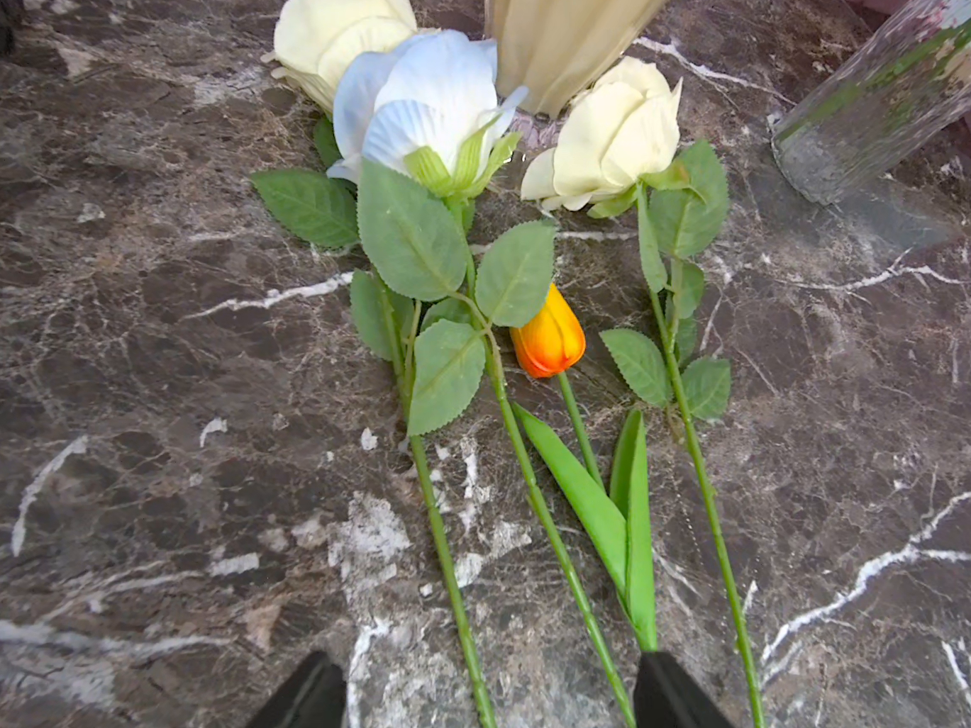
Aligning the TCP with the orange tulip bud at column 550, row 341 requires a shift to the right.
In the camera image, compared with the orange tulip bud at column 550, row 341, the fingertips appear lower.
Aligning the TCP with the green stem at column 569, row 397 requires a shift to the right.
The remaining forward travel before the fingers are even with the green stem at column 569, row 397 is 14.8 cm.
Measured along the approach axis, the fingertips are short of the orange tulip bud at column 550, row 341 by 14.7 cm.
